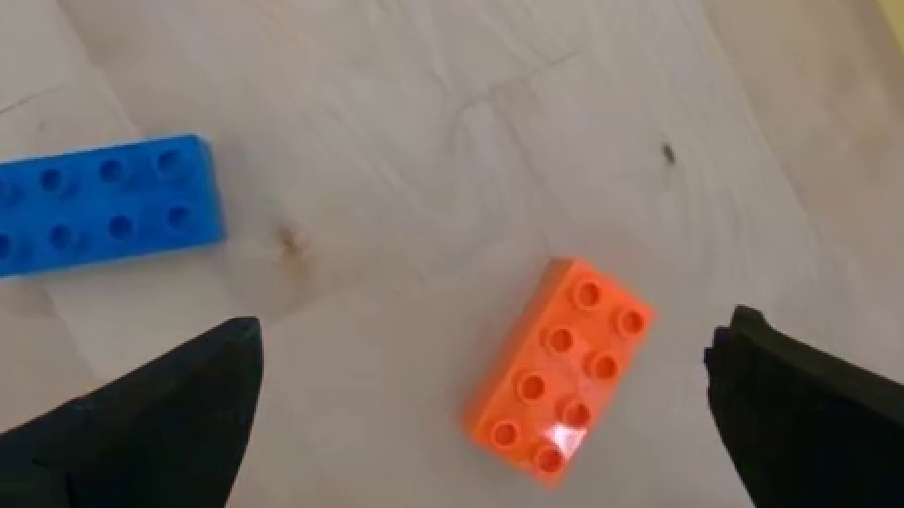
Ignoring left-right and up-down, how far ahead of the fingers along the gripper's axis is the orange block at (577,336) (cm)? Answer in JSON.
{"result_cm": 7}

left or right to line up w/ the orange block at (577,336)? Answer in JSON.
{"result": "right"}

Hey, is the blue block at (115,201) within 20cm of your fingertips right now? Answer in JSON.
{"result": true}

